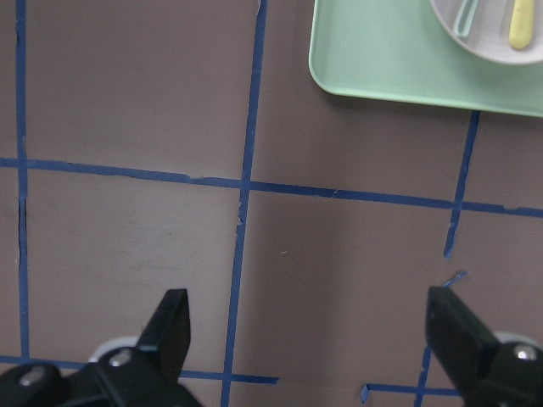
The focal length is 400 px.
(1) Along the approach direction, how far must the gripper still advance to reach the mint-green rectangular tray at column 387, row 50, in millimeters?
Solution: 292 mm
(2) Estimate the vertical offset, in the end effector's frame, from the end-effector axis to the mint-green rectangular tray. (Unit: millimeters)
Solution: up 141 mm
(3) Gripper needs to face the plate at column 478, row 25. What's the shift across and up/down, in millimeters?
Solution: right 188 mm and up 166 mm
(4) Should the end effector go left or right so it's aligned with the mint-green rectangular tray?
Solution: right
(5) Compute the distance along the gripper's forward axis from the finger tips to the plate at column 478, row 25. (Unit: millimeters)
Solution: 294 mm
